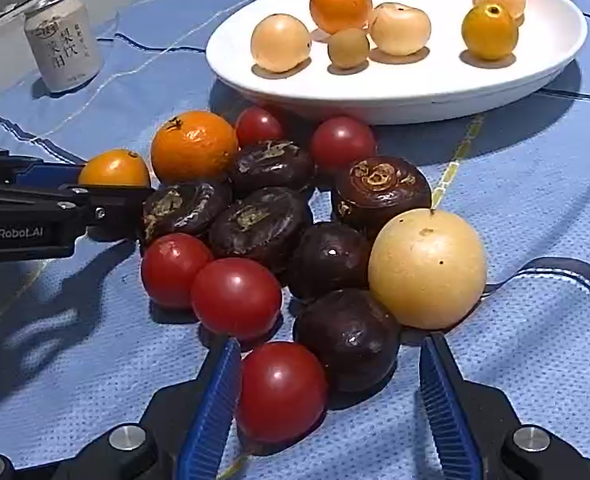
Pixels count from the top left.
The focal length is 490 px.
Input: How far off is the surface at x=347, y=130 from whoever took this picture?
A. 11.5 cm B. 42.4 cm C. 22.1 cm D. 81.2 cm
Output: C
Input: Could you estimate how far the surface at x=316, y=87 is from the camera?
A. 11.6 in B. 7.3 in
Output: A
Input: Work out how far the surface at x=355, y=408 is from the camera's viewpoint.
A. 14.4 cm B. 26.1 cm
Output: A
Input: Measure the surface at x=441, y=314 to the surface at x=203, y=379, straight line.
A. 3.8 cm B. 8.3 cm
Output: B
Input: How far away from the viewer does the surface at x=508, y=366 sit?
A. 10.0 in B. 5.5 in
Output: B
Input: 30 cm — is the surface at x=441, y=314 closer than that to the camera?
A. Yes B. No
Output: A
